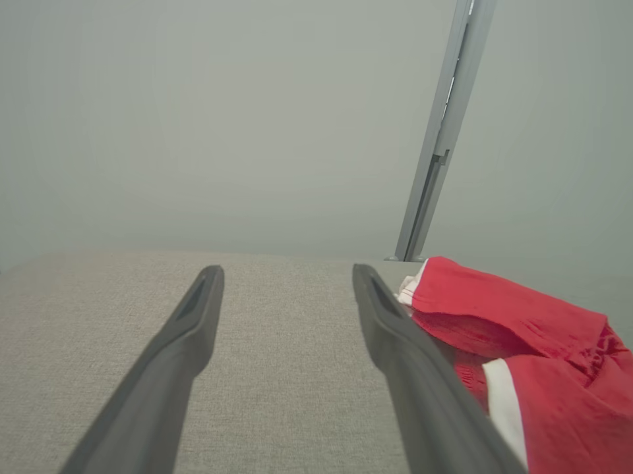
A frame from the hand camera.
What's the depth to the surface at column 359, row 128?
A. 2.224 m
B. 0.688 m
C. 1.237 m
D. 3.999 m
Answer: B
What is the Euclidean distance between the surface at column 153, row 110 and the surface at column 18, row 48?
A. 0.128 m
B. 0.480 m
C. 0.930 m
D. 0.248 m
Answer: D
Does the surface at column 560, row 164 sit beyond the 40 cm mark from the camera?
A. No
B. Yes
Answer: B
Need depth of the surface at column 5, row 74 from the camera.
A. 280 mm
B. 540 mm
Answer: B
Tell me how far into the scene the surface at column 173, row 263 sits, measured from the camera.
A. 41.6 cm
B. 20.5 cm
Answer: A
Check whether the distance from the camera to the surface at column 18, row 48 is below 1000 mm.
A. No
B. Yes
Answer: B
